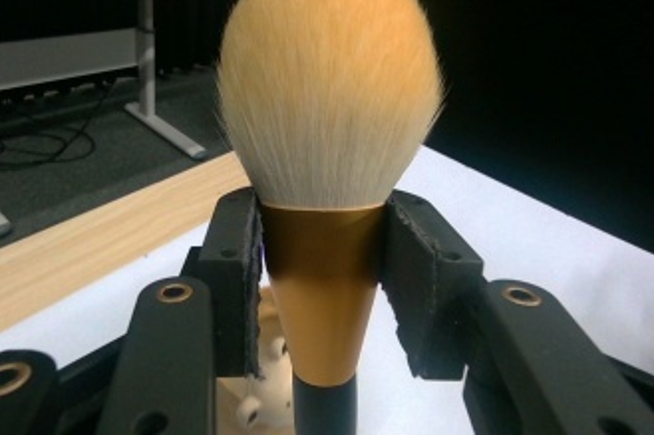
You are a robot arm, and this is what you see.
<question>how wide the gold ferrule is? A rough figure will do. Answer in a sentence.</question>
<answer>Measured across, the gold ferrule comes to 22 millimetres.</answer>
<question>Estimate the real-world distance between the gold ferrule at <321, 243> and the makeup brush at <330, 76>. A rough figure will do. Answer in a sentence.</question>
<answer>Taking depth into account, the gold ferrule at <321, 243> and the makeup brush at <330, 76> are 32 millimetres apart.</answer>
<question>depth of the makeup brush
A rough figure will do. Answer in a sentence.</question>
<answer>Along the camera's viewing axis, the makeup brush is 75 millimetres out.</answer>
